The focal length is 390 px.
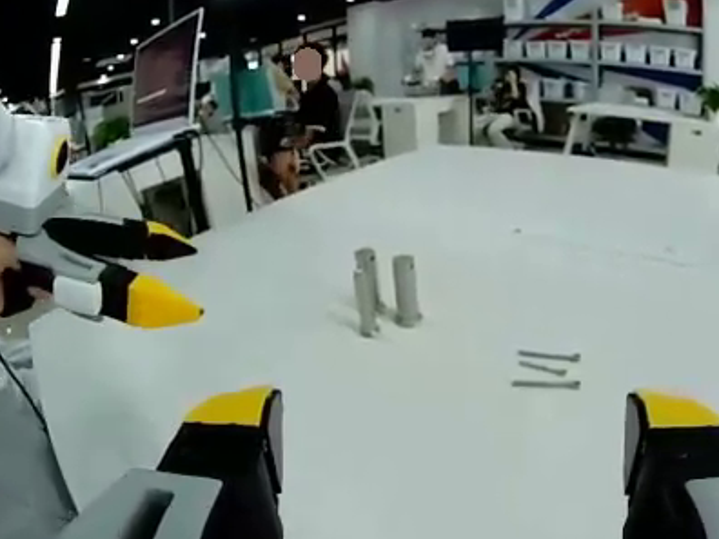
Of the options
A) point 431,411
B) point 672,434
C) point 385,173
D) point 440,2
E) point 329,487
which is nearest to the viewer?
point 672,434

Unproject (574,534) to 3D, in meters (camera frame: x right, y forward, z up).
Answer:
(0.104, 0.147, -0.150)

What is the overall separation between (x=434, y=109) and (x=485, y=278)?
355.9 cm

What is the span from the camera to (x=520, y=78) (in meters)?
4.174

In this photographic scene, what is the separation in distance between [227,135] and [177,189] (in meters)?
0.451

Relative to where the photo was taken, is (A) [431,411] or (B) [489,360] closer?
(A) [431,411]

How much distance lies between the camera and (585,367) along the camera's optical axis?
0.846 ft

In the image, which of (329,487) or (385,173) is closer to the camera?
(329,487)

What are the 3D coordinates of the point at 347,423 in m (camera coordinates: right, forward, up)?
(-0.012, 0.256, -0.108)

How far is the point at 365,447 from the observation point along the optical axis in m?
0.236

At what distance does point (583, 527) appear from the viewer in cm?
14.9

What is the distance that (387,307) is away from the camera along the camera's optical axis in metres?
0.382

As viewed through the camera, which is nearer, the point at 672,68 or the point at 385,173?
the point at 385,173

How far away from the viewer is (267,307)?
0.407 m

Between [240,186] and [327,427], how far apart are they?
2.130 metres

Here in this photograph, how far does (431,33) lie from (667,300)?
5.774m

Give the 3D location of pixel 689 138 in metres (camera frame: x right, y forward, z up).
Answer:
(2.293, 1.857, 0.882)

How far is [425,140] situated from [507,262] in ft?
10.926

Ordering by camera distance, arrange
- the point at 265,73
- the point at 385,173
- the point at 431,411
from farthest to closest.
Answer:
1. the point at 265,73
2. the point at 385,173
3. the point at 431,411

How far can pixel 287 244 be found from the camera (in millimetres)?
558

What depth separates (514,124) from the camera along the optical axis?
13.066 feet

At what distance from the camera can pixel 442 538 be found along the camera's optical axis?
16.9cm

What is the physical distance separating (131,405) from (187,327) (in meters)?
0.120
